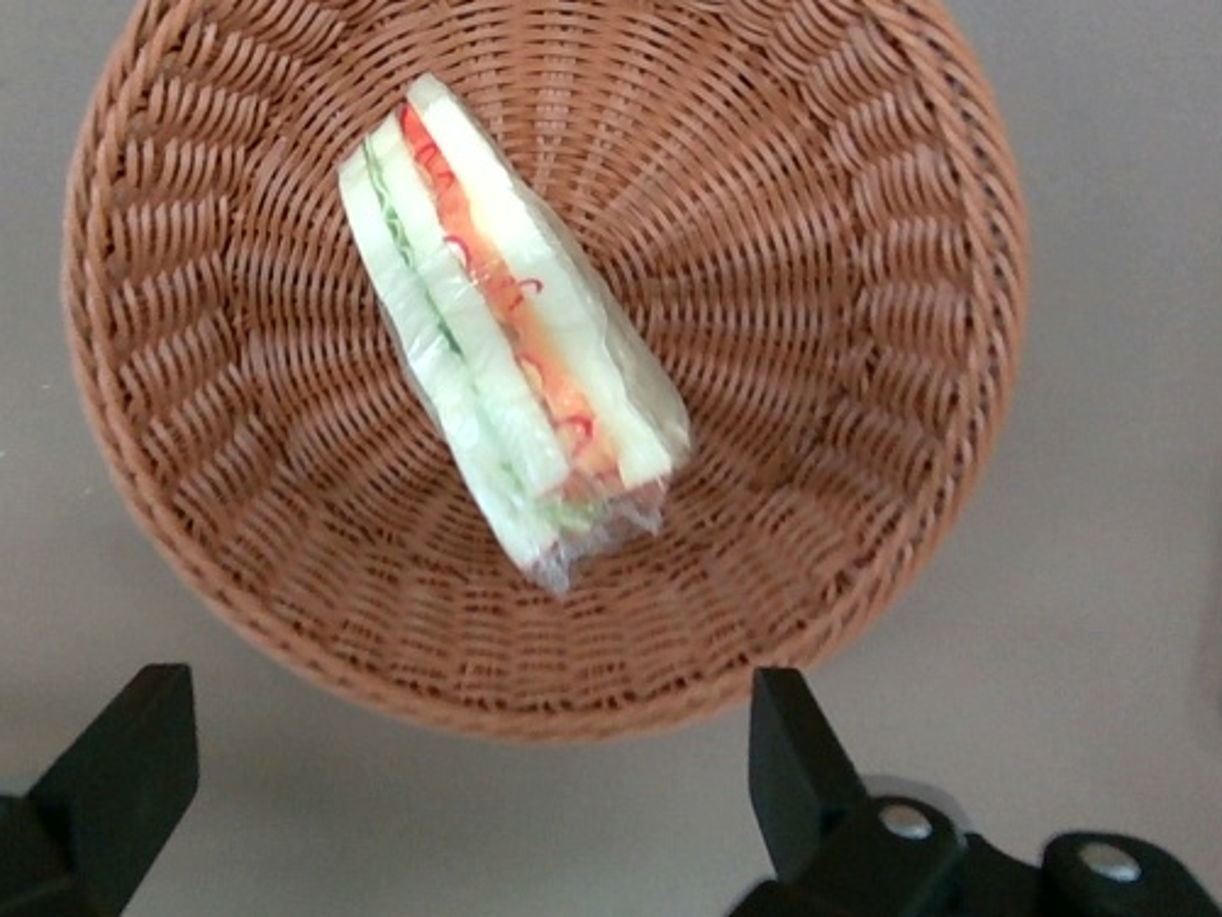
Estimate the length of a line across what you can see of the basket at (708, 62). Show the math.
Actual size ≈ 28.7 cm
Edge pixels: (67, 207), (1020, 326)
Size in pixels = √((1020 - 67)² + (326 - 207)²) = 960 px
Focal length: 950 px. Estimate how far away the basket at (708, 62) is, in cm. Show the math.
Distance from the camera = focal length × actual size / size in pixels = 950 × 28.7 / 960 = 28.4 cm
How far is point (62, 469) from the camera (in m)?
0.365
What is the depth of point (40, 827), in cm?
10.8
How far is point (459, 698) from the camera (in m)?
0.332
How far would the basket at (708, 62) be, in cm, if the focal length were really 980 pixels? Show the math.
Distance from the camera = focal length × actual size / size in pixels = 980 × 28.7 / 960 = 29.3 cm
